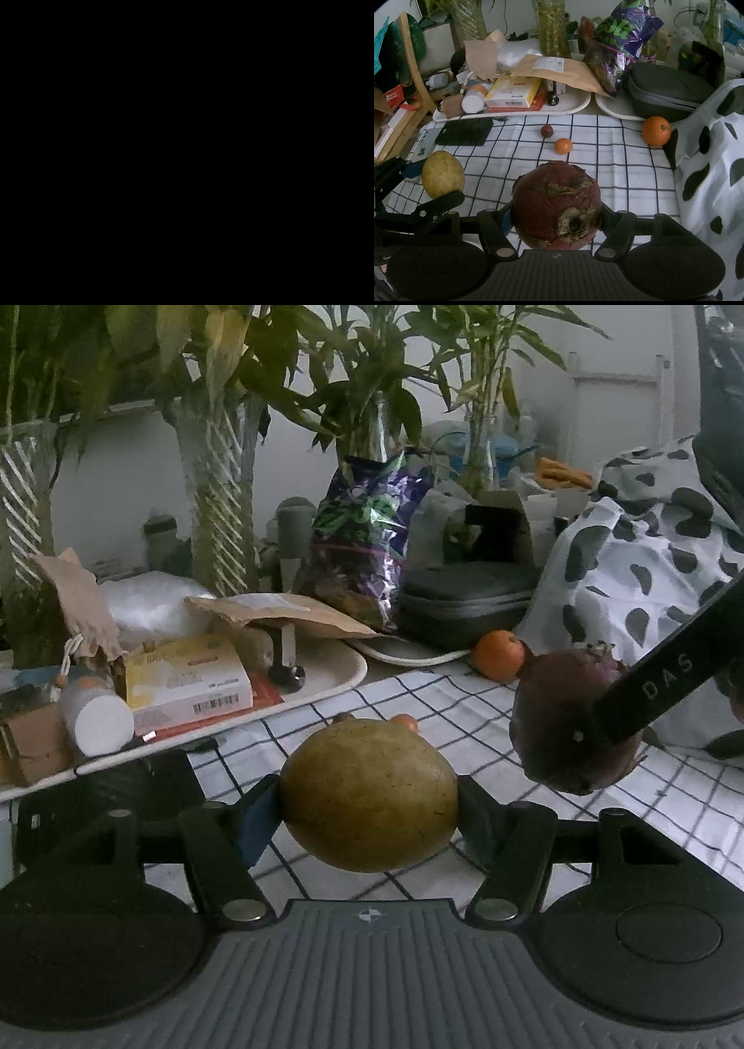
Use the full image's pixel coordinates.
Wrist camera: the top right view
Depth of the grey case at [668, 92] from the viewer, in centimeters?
22.5 cm

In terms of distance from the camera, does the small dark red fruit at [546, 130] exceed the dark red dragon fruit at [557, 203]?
yes

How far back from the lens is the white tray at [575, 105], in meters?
0.327 m

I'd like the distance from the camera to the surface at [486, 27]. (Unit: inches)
27.5 in

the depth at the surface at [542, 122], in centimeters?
31.8 cm

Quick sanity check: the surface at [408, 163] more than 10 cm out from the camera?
yes

